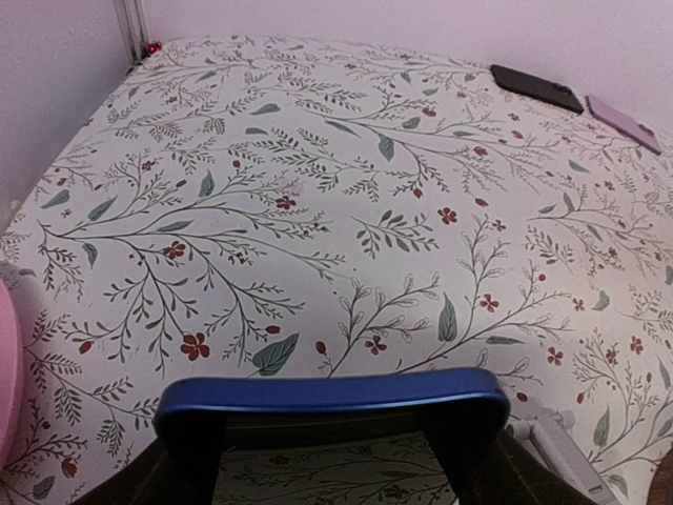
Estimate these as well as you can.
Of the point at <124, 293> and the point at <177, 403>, the point at <177, 403> is higher.
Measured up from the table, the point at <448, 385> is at 14 cm.
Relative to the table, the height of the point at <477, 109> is 0 cm.
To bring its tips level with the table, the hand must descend 10 cm.
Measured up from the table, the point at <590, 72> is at 5 cm.
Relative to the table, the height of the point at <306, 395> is 14 cm.
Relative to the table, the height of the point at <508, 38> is 5 cm.
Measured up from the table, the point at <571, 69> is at 4 cm.
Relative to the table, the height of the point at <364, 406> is 14 cm.
